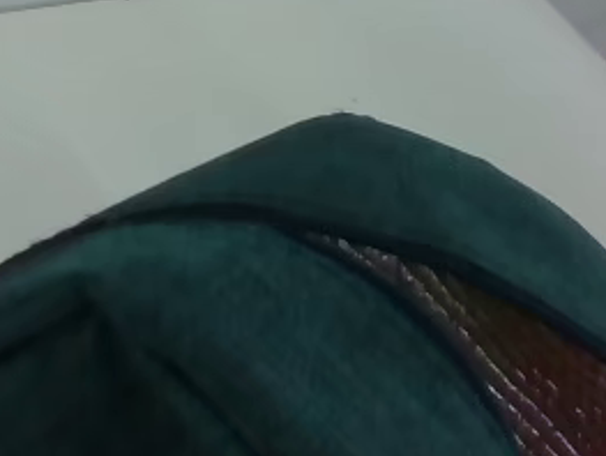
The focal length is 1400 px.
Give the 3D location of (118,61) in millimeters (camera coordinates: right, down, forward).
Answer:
(-70, -64, 530)

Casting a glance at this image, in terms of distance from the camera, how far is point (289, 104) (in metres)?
0.590

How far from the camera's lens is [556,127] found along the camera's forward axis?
74.2 cm

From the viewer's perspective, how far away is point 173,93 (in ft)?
1.772

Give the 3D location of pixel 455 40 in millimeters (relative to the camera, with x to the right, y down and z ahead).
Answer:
(79, -98, 738)

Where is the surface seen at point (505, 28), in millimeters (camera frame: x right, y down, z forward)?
(112, -111, 787)

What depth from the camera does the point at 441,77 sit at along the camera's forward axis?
69.7 cm

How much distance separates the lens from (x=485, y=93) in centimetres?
71.7

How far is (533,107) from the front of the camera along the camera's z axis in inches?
29.25

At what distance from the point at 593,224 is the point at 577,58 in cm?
16.2

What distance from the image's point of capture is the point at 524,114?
2.390 ft

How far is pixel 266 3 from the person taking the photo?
63.3 cm

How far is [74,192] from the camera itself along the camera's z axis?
464 millimetres
